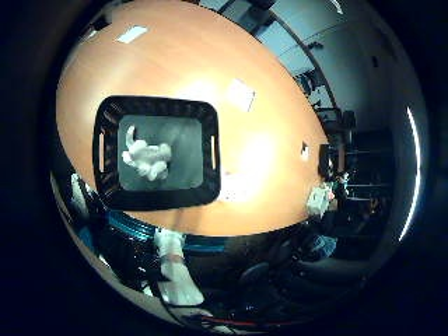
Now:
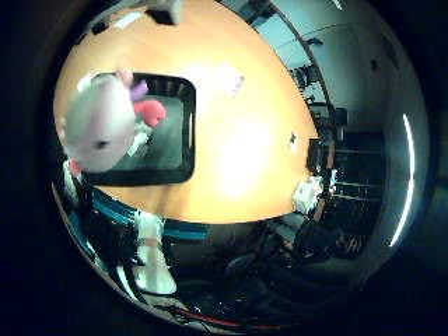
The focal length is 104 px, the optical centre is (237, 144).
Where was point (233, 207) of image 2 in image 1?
[250, 220]
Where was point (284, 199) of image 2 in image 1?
[299, 207]
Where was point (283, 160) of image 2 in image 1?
[296, 169]
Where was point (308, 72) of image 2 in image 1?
[312, 76]
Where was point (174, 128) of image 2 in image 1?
[193, 148]
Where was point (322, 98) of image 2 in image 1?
[328, 102]
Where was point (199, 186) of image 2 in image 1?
[219, 202]
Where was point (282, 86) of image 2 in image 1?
[290, 95]
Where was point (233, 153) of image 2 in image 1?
[249, 168]
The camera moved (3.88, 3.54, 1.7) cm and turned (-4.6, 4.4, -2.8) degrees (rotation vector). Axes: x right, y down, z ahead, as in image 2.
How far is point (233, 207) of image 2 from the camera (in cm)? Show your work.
Match in image 1: (250, 220)
Lens distortion: too large to triangulate
Estimated depth ≈ 51.1 cm
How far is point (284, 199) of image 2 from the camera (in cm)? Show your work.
Match in image 1: (299, 207)
Lens distortion: too large to triangulate
Estimated depth ≈ 87.0 cm
